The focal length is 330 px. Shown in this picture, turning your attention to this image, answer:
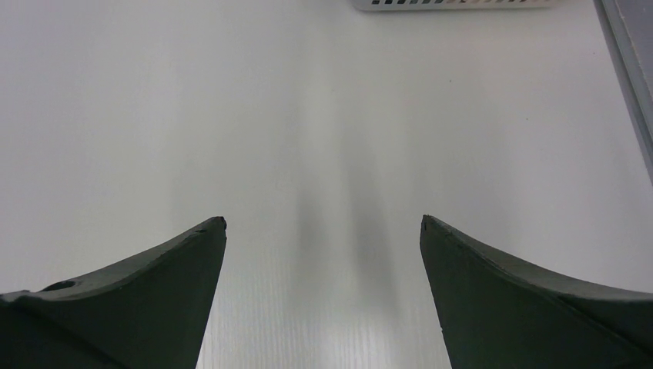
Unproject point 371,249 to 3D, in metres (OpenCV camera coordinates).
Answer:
(0.033, 0.045, 0.237)

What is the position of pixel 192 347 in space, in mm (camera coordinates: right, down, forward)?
(-45, 55, 112)

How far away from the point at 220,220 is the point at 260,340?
11.6 centimetres

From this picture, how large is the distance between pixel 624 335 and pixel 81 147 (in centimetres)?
30.5

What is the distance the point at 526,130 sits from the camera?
266mm

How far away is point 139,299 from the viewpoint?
0.264 feet

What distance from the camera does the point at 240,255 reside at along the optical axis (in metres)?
0.232

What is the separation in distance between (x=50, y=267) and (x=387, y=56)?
296 mm

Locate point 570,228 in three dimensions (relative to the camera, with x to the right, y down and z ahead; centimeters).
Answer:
(18.5, 3.2, 24.7)

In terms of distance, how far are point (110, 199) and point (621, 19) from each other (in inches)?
18.48

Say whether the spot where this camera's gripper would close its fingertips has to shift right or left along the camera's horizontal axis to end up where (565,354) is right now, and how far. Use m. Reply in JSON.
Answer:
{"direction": "right", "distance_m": 0.046}

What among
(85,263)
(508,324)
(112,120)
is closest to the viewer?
(508,324)

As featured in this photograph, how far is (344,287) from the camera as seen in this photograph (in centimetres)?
23.0

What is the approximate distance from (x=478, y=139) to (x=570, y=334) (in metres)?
0.227

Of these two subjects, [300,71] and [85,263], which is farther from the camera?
[300,71]

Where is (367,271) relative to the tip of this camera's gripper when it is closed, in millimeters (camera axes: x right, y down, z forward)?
(31, 43, 84)

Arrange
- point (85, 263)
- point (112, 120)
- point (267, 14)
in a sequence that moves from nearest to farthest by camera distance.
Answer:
point (85, 263) < point (112, 120) < point (267, 14)

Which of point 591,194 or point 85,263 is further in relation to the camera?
point 591,194

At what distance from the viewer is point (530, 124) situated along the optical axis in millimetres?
268

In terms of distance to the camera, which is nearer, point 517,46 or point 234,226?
point 234,226

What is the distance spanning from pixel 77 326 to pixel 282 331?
17.7 centimetres

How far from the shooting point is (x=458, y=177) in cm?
25.3

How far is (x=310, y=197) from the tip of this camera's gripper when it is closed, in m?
0.096

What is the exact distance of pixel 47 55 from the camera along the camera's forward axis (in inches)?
10.42

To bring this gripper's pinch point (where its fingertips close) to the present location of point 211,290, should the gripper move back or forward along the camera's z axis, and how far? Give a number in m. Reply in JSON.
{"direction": "back", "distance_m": 0.019}

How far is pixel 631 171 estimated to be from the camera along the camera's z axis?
0.261 meters

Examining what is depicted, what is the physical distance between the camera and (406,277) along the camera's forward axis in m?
0.233
